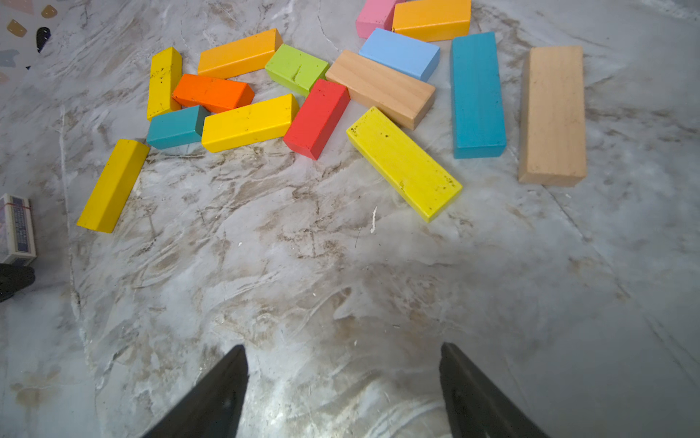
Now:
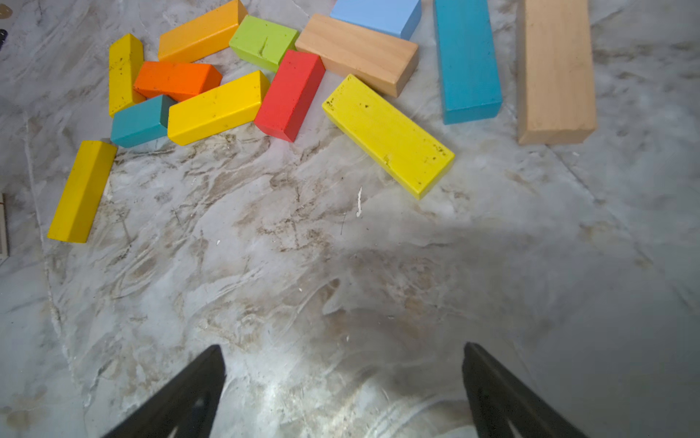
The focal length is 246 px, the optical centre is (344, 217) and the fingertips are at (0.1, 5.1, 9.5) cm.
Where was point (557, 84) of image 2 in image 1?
[554, 135]
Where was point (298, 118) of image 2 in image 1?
[323, 139]
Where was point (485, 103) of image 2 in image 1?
[491, 144]
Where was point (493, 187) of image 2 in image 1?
[494, 218]
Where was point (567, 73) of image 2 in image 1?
[563, 127]
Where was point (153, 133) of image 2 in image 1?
[186, 138]
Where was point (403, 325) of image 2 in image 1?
[407, 334]
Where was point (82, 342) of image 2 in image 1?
[100, 327]
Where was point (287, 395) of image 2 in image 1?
[295, 391]
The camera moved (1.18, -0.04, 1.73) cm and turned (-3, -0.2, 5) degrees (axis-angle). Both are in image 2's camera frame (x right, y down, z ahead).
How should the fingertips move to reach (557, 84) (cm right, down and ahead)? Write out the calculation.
In image 1: (554, 135)
Lens distortion: small, but non-square pixels can throw off triangulation
Estimated depth ≈ 12.7 cm
Right of the camera ≈ 11.0 cm
Down from the camera ≈ -6.4 cm
From the fingertips = (right, down, depth) - fingertips = (11.0, -6.4, 12.7) - (0.1, 5.1, 9.5) = (10.9, -11.5, 3.2) cm
Between the fingers? no
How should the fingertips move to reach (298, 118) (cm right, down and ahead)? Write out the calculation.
In image 1: (323, 139)
Lens distortion: small
Corrected for the turn = (323, 139) rotated by (3, 0.2, -5) degrees = (316, 127)
Shift in x = 316 - 298 = 18 px
Pixels from centre = 316 - 344 = -28 px
Depth = (focal length × move right - pixels from centre × move ahead) / shift = (246 × 1.18 - (-28) × 1.73) / 18 = (290.28 - (-48.44)) / 18 = 338.72 / 18 = 18.8 cm
Right of the camera ≈ -3.6 cm
Down from the camera ≈ -7.1 cm
From the fingertips = (right, down, depth) - fingertips = (-3.6, -7.1, 18.8) - (0.1, 5.1, 9.5) = (-3.7, -12.2, 9.3) cm
Between the fingers? no
